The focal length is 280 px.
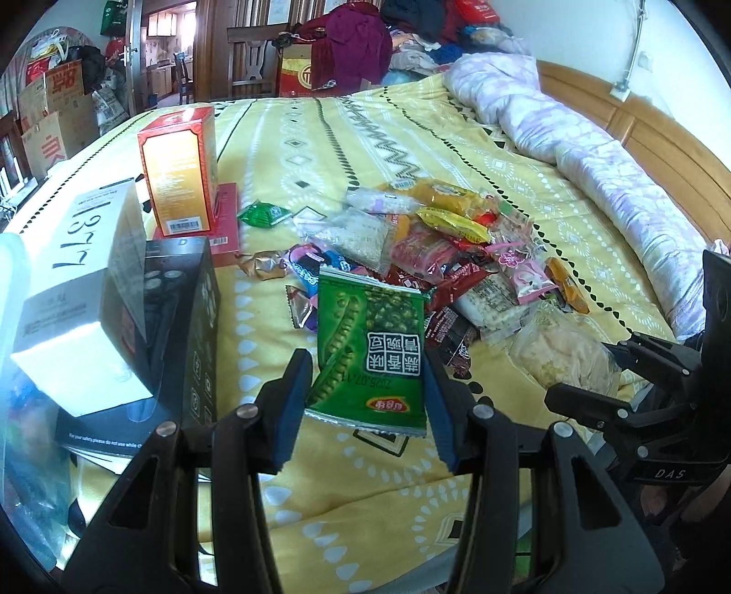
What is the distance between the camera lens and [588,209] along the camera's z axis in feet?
1.655

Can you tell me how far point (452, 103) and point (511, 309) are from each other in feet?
3.861

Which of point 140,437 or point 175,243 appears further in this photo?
point 175,243

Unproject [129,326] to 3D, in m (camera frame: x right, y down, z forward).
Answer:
(-0.115, 0.018, 0.104)

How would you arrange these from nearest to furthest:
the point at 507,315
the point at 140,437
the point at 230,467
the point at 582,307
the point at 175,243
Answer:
1. the point at 230,467
2. the point at 140,437
3. the point at 175,243
4. the point at 507,315
5. the point at 582,307

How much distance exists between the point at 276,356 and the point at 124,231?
155 millimetres

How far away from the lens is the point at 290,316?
255 millimetres

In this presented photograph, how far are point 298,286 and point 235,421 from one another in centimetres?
21.7

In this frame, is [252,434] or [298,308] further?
[298,308]

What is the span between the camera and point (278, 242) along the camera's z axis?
32.5 cm

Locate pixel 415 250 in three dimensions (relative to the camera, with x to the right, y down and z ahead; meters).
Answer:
(0.056, -0.040, 0.278)

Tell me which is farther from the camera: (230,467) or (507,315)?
(507,315)

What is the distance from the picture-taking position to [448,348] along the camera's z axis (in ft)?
0.761

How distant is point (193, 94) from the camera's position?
131.9cm

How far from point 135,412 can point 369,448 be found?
153 mm

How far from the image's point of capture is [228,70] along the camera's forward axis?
1264mm

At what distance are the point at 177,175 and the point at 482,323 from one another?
1.119 feet

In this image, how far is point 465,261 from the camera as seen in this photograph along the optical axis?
278 mm

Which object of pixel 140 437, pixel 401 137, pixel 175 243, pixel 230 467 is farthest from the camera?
pixel 401 137

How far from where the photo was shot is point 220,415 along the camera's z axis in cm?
17.7

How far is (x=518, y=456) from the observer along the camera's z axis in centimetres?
5.5

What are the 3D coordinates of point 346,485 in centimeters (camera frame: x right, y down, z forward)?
(-0.9, 13.2, 15.6)

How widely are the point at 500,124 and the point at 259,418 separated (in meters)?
1.059
